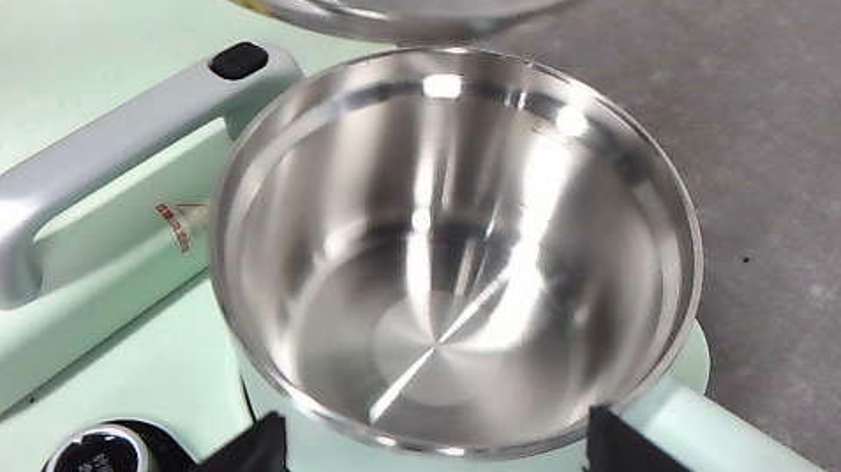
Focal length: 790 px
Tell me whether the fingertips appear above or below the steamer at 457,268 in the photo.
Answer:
In the photo, the fingertips are below the steamer at 457,268.
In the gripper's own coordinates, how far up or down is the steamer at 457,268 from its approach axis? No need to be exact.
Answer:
It's 2in down.
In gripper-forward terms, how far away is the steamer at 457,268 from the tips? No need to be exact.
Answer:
That'd be 8in.
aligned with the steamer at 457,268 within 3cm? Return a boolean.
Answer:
false
